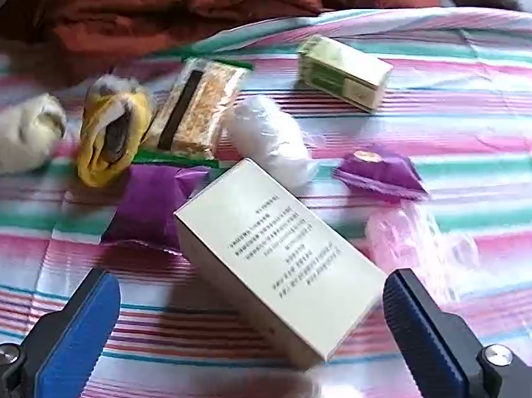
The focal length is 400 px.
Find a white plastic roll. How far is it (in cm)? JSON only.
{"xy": [269, 140], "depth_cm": 25.1}
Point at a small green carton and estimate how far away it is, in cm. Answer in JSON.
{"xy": [344, 75], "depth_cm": 29.3}
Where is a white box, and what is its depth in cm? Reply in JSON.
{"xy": [286, 261], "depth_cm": 17.3}
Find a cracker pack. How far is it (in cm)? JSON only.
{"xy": [198, 108], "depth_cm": 28.5}
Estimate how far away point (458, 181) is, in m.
0.26
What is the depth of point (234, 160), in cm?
27.9
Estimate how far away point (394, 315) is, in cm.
10.2
